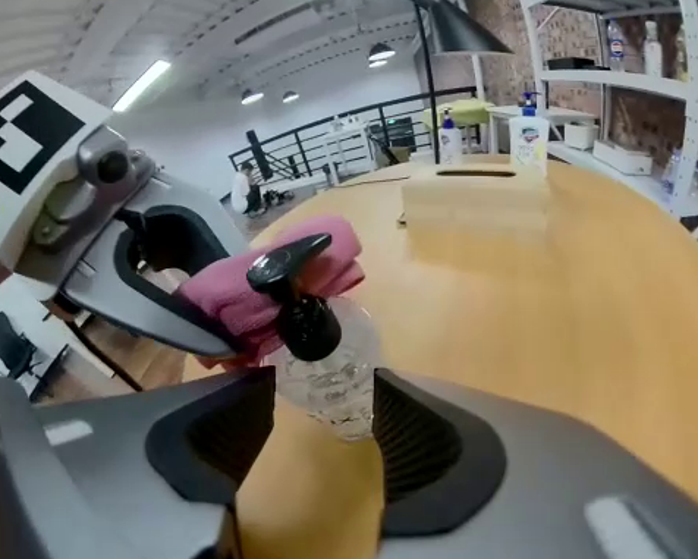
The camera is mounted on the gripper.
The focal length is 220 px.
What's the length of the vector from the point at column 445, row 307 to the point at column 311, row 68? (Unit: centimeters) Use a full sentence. The distance from the point at column 445, row 307 to the point at column 311, row 68 is 569.9 cm.
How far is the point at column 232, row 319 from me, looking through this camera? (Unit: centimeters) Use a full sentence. Looking through the camera, the point at column 232, row 319 is about 10.3 cm away.
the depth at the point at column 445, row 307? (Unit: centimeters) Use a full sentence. The depth of the point at column 445, row 307 is 25.5 cm.
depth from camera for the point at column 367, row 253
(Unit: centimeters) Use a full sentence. The image puts the point at column 367, row 253 at a depth of 37.5 cm.
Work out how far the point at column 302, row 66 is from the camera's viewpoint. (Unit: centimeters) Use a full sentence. In this image, the depth of the point at column 302, row 66 is roughly 351.3 cm.
